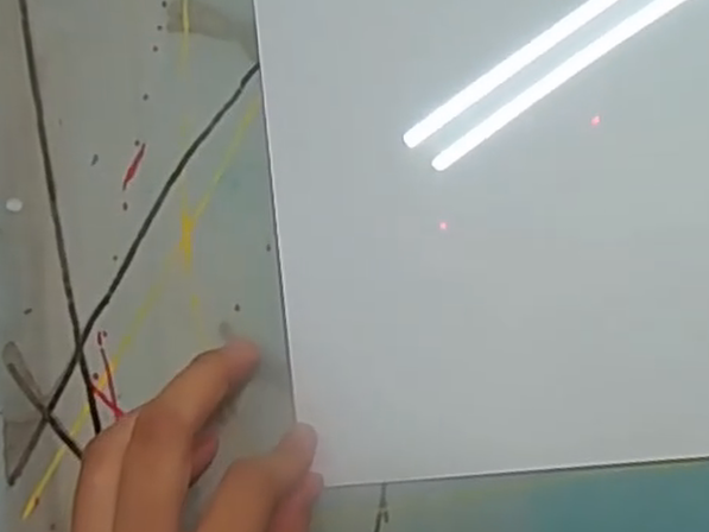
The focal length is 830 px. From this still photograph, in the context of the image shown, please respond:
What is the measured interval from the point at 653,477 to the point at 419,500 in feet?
0.26

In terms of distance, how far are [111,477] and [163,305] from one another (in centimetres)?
7.3

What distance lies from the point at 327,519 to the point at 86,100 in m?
0.18

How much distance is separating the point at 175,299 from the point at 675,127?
192 millimetres

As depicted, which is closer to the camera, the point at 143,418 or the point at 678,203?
the point at 143,418

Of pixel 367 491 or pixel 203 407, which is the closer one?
pixel 203 407

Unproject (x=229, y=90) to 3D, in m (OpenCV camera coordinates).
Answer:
(-0.046, -0.064, 0.298)

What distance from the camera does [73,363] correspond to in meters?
0.30

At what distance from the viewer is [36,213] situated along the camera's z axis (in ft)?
0.99

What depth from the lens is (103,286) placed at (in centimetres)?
30.0

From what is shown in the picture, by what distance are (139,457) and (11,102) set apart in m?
0.15

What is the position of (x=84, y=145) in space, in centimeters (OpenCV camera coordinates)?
(-10.1, -4.5, 30.2)

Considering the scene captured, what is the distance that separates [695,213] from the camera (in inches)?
12.31

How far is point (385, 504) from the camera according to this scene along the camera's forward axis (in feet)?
0.96

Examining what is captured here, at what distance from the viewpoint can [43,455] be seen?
0.981 feet

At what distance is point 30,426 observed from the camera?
0.30 meters

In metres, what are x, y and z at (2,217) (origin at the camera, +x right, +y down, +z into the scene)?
(-0.133, -0.018, 0.304)

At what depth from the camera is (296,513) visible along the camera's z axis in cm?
27.8

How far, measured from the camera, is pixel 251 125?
29.8cm

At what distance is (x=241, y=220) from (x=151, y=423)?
8.7 cm
